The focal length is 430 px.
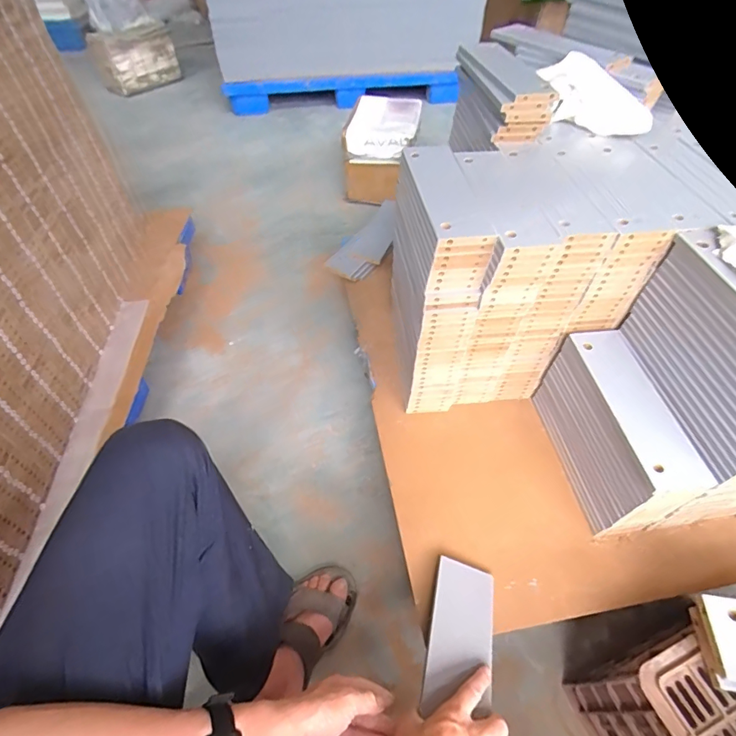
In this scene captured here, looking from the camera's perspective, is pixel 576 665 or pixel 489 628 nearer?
pixel 489 628

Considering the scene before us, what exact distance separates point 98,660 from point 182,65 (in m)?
2.333

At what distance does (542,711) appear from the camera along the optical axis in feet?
2.230

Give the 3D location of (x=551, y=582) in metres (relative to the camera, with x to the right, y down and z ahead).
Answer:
(0.271, 0.317, 0.641)

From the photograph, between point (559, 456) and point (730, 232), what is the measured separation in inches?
16.23

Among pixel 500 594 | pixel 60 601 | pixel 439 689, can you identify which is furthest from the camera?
pixel 500 594

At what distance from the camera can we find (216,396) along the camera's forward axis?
100.8cm

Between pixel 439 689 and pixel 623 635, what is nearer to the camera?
pixel 439 689

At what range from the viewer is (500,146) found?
720mm

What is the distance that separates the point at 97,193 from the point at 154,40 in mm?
1265

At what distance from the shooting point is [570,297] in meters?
0.648

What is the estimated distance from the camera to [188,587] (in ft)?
1.411

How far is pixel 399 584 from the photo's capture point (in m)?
0.764

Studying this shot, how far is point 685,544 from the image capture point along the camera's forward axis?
0.678 metres

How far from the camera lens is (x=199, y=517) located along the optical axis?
466mm

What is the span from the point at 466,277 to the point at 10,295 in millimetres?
686

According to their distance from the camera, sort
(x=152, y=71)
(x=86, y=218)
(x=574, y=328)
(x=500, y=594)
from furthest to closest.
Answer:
(x=152, y=71)
(x=86, y=218)
(x=574, y=328)
(x=500, y=594)

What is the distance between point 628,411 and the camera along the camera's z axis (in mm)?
613

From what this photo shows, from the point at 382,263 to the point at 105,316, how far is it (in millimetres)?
625

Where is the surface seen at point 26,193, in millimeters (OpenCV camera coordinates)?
(-557, -285, 707)

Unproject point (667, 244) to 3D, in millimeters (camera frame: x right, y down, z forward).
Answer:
(404, -167, 586)

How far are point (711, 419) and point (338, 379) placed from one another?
2.286ft

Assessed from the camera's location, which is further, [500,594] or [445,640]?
[500,594]
